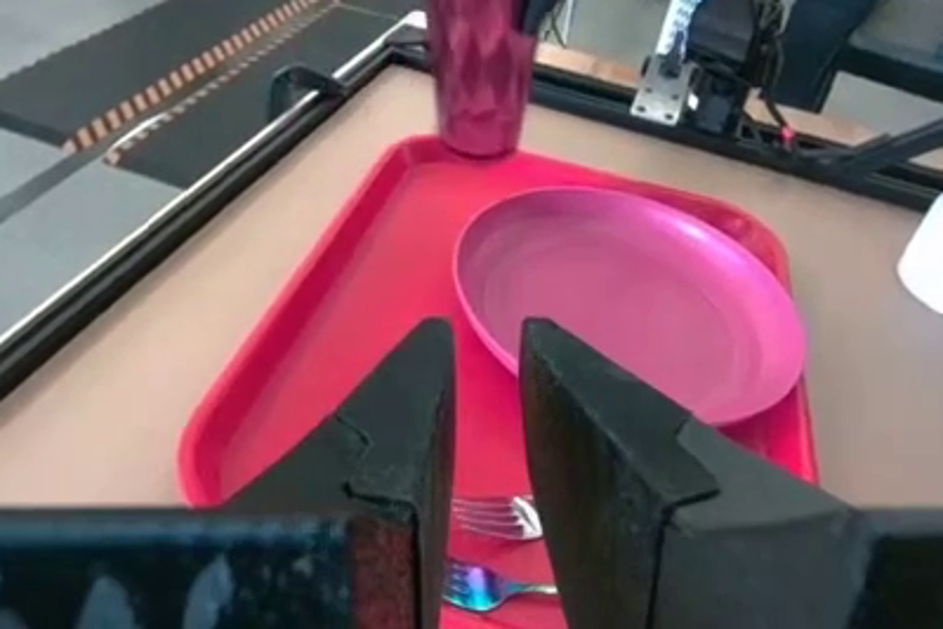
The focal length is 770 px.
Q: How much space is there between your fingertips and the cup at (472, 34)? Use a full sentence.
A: Measured at the fingertips, my distance to the cup at (472, 34) is 411 millimetres.
